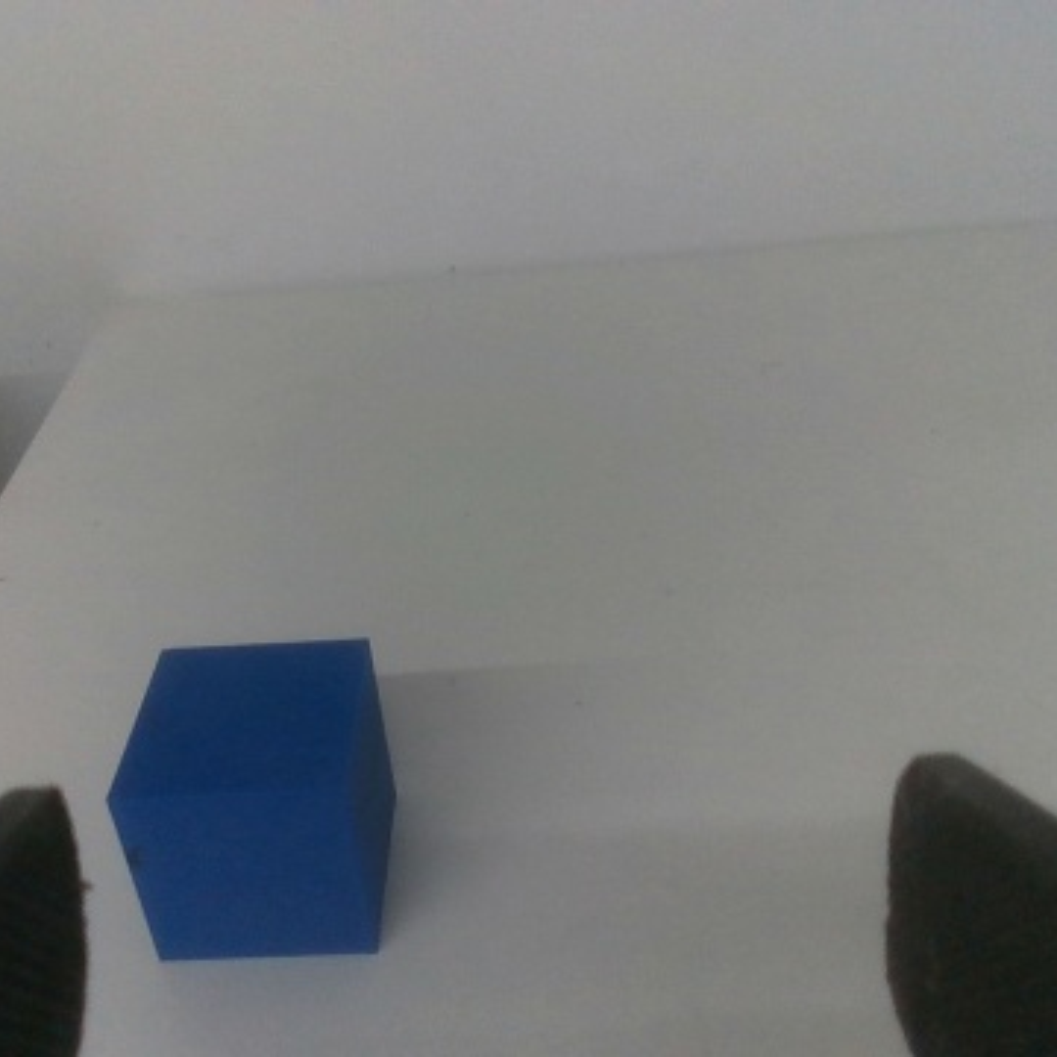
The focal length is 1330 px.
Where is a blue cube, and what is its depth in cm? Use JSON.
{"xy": [256, 800], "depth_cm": 25.3}
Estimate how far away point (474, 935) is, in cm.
28.6
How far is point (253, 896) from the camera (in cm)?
26.9
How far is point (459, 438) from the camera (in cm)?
47.4
